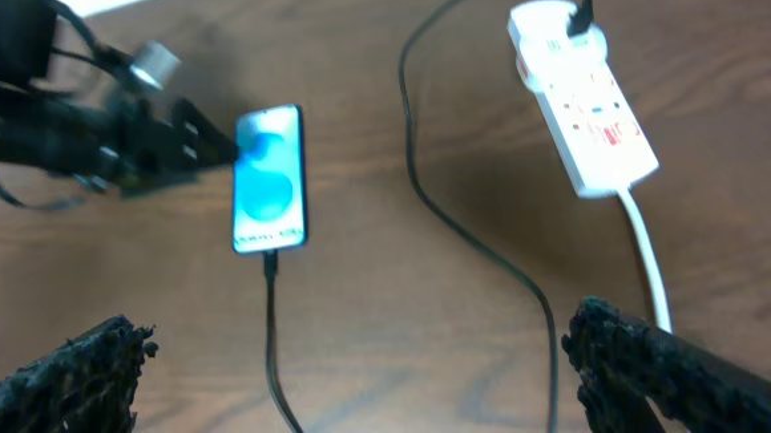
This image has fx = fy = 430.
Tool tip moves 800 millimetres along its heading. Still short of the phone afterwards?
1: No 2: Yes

1

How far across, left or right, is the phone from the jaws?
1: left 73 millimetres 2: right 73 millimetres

1

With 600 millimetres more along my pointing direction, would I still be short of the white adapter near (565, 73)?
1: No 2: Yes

1

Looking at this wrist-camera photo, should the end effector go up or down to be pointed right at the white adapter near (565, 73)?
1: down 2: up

2

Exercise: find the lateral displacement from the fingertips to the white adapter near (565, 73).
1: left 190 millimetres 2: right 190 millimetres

2

